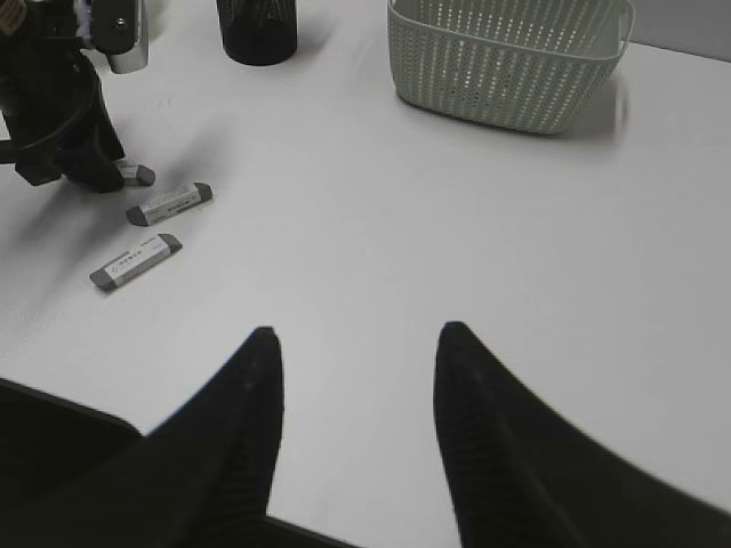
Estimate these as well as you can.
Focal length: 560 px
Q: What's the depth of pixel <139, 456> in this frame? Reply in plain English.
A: The camera is separated from pixel <139, 456> by 73 millimeters.
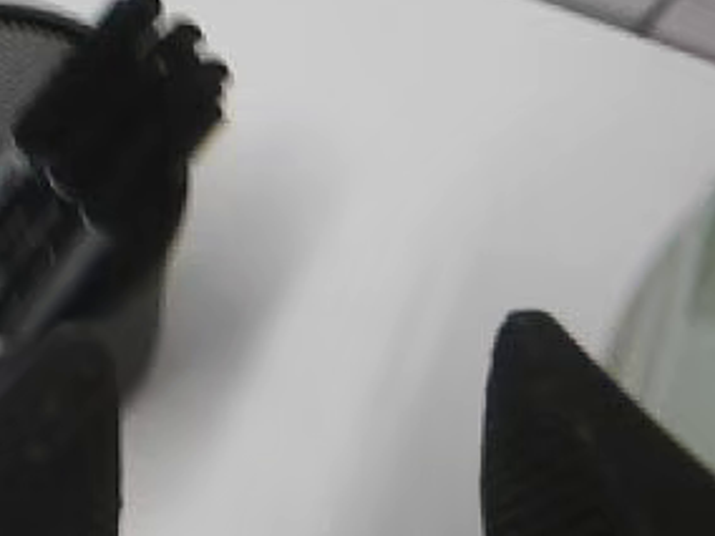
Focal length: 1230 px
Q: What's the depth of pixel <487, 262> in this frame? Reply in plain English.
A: The camera is separated from pixel <487, 262> by 347 millimeters.
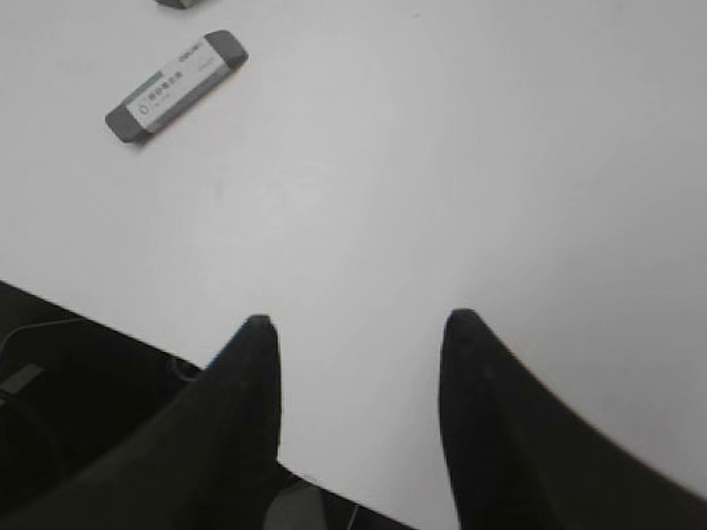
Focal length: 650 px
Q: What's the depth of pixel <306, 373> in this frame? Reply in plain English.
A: The camera is separated from pixel <306, 373> by 267 millimeters.
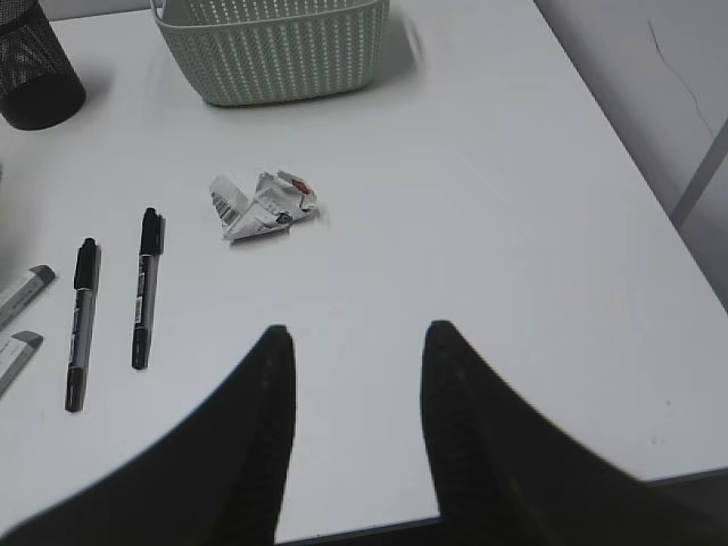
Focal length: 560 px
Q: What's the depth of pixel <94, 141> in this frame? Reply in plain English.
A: The camera is separated from pixel <94, 141> by 510 millimeters.
